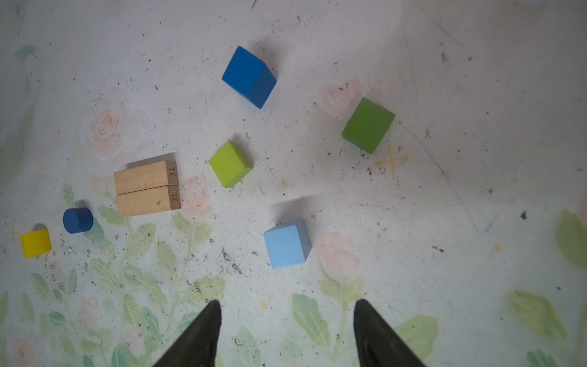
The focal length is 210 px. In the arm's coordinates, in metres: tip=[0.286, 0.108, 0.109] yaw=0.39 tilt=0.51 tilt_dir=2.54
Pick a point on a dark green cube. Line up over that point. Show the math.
Dark green cube: pixel (367, 125)
Going straight down, the gripper lands at: (317, 247)
Error right in the picture ≈ 0.041 m
Error up in the picture ≈ 0.098 m
Picture right, in the arm's axes = (cos(yaw), sin(yaw)) = (cos(0.39), sin(0.39)) = (0.925, 0.380)
Picture up, in the arm's axes = (-sin(yaw), cos(yaw)) = (-0.380, 0.925)
Move = error right × picture right + error up × picture up = 0.041 × (0.925, 0.380) + 0.098 × (-0.380, 0.925) = (0.001, 0.106) m
New position = tip + move = (0.286, 0.108) + (0.001, 0.106) = (0.287, 0.214) m
Length of the move = √(0.001² + 0.106²) = 0.106 m
Lined up to begin with (within 0.02 m)? 0.106 ≥ 0.02, so no
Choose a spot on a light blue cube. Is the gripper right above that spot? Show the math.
Light blue cube: pixel (288, 245)
Going straight down, the gripper lands at: (317, 247)
Error right in the picture ≈ -0.019 m
Error up in the picture ≈ 0.009 m
Picture right, in the arm's axes = (cos(yaw), sin(yaw)) = (cos(0.39), sin(0.39)) = (0.925, 0.380)
Picture up, in the arm's axes = (-sin(yaw), cos(yaw)) = (-0.380, 0.925)
Move = error right × picture right + error up × picture up = -0.019 × (0.925, 0.380) + 0.009 × (-0.380, 0.925) = (-0.021, 0.001) m
New position = tip + move = (0.286, 0.108) + (-0.021, 0.001) = (0.265, 0.109) m
Length of the move = √((-0.021)² + 0.001²) = 0.021 m
Lined up (within 0.02 m)? 0.021 ≥ 0.02, so no
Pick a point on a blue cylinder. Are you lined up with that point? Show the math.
Blue cylinder: pixel (78, 218)
Going straight down, the gripper lands at: (317, 247)
Error right in the picture ≈ -0.292 m
Error up in the picture ≈ 0.017 m
Picture right, in the arm's axes = (cos(yaw), sin(yaw)) = (cos(0.39), sin(0.39)) = (0.925, 0.380)
Picture up, in the arm's axes = (-sin(yaw), cos(yaw)) = (-0.380, 0.925)
Move = error right × picture right + error up × picture up = -0.292 × (0.925, 0.380) + 0.017 × (-0.380, 0.925) = (-0.277, -0.095) m
New position = tip + move = (0.286, 0.108) + (-0.277, -0.095) = (0.009, 0.013) m
Length of the move = √((-0.277)² + (-0.095)²) = 0.293 m
Lined up (within 0.02 m)? 0.293 ≥ 0.02, so no
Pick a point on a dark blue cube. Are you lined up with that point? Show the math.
Dark blue cube: pixel (247, 75)
Going straight down, the gripper lands at: (317, 247)
Error right in the picture ≈ -0.054 m
Error up in the picture ≈ 0.139 m
Picture right, in the arm's axes = (cos(yaw), sin(yaw)) = (cos(0.39), sin(0.39)) = (0.925, 0.380)
Picture up, in the arm's axes = (-sin(yaw), cos(yaw)) = (-0.380, 0.925)
Move = error right × picture right + error up × picture up = -0.054 × (0.925, 0.380) + 0.139 × (-0.380, 0.925) = (-0.103, 0.108) m
New position = tip + move = (0.286, 0.108) + (-0.103, 0.108) = (0.183, 0.216) m
Length of the move = √((-0.103)² + 0.108²) = 0.149 m
Lined up (within 0.02 m)? 0.149 ≥ 0.02, so no
